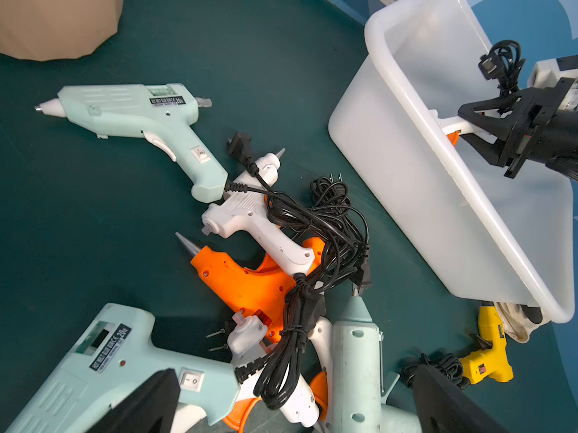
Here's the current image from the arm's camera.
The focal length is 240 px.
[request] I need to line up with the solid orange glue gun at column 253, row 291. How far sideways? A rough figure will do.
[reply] 4 centimeters left.
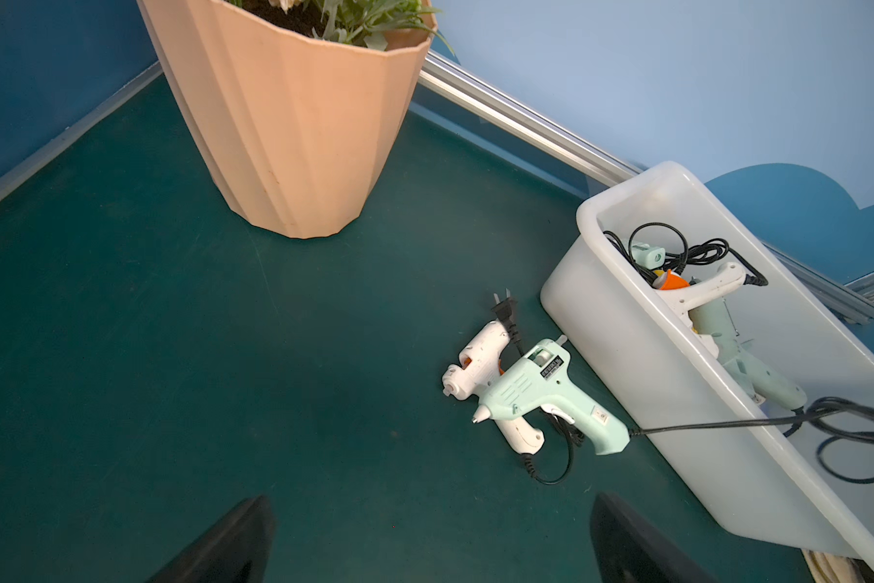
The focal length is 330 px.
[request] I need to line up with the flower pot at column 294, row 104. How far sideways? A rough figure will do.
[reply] 8 centimeters left.
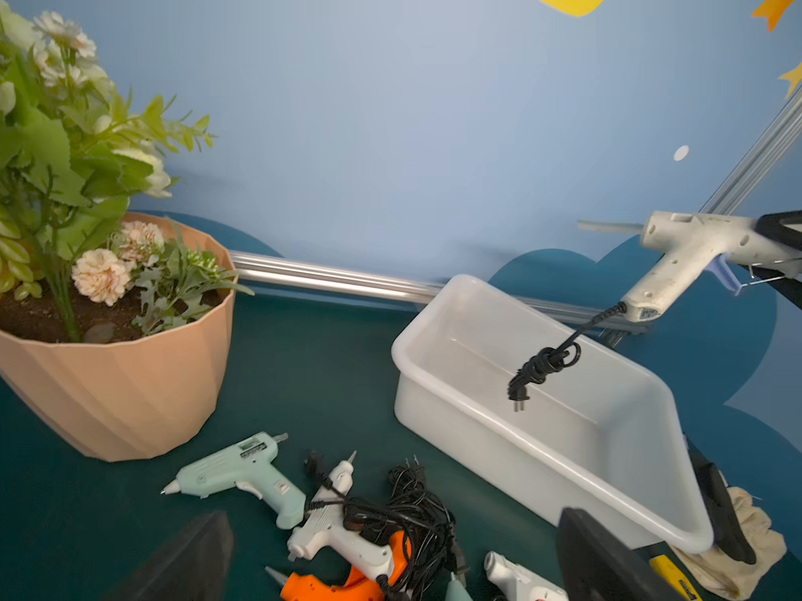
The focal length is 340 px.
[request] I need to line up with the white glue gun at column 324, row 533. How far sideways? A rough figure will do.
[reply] 7 centimeters left.
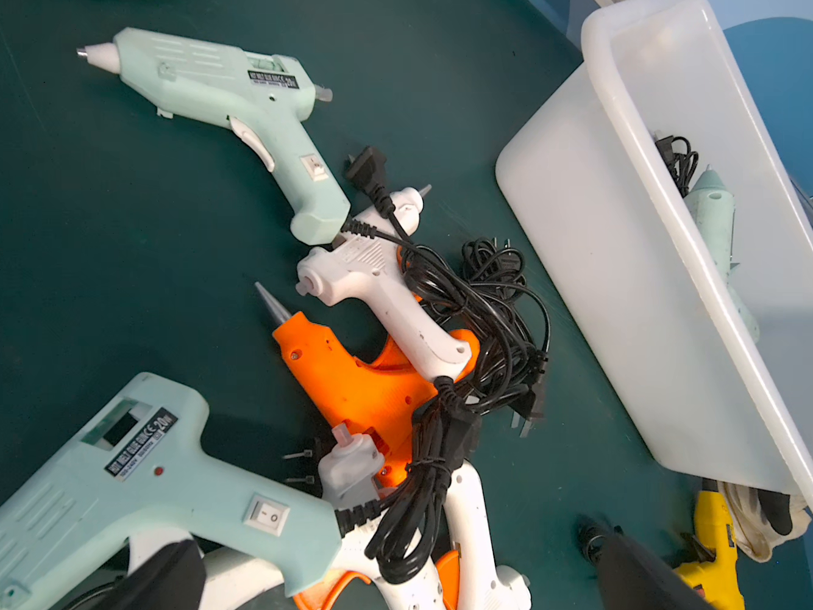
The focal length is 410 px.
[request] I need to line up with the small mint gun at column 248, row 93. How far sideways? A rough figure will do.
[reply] 8 centimeters left.
